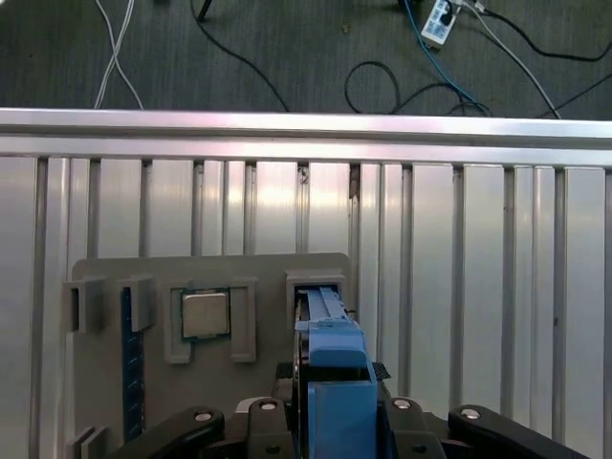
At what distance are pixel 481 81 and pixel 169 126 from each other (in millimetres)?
1137

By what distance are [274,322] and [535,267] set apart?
205mm

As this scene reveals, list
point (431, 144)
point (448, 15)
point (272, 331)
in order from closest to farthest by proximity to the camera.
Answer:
point (272, 331)
point (431, 144)
point (448, 15)

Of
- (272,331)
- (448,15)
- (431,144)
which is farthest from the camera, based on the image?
(448,15)

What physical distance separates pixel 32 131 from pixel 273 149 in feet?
0.62

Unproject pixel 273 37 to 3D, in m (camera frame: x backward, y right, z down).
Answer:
(-1.140, -0.093, -0.592)

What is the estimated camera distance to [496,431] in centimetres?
10.2

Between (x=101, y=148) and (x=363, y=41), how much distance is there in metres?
1.05

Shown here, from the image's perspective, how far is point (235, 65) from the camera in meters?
1.14

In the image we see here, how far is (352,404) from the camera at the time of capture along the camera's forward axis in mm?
116

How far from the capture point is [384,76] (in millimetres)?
1141

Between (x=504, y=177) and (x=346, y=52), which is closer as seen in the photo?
(x=504, y=177)

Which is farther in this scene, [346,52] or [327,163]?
[346,52]

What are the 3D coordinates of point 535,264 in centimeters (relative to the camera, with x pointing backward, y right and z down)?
(-29.2, 18.0, 2.4)

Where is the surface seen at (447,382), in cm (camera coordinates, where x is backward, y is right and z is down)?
(-28.8, 11.0, 11.3)

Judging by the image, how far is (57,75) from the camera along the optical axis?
1.14 m

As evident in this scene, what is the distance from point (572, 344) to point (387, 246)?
163 millimetres

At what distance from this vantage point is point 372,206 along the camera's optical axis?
292mm

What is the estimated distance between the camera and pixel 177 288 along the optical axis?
27.0 centimetres

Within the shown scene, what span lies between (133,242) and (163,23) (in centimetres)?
110.9

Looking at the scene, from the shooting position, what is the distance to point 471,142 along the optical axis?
0.29 m

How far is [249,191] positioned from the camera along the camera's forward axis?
294 mm

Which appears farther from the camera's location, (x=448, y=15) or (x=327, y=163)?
(x=448, y=15)
